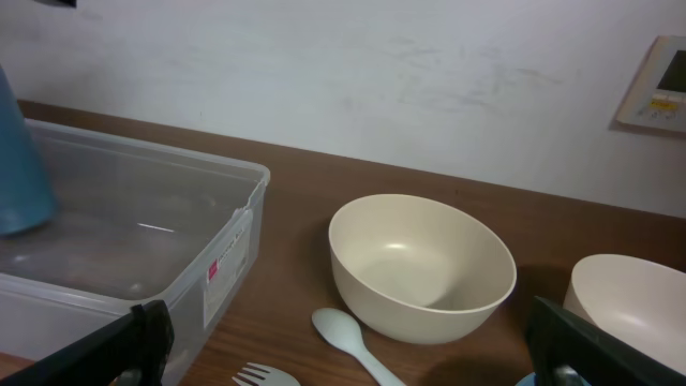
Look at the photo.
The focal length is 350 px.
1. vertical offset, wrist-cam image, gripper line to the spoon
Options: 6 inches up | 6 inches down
6 inches down
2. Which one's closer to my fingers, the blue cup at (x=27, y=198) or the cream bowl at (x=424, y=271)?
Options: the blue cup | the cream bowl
the cream bowl
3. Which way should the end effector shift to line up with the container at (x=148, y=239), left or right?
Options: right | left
left
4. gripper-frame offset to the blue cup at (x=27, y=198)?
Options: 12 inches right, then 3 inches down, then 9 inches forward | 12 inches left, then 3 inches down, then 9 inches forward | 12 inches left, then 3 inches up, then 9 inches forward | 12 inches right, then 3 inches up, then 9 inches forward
12 inches left, then 3 inches down, then 9 inches forward
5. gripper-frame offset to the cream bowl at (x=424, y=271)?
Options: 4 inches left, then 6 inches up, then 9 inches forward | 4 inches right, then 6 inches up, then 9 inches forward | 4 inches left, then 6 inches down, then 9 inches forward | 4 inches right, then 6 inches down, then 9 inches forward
4 inches right, then 6 inches down, then 9 inches forward
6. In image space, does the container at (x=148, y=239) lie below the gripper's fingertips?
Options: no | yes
no
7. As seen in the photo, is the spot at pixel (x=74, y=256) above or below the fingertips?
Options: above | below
above
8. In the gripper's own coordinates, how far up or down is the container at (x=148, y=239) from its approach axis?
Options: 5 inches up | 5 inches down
5 inches down
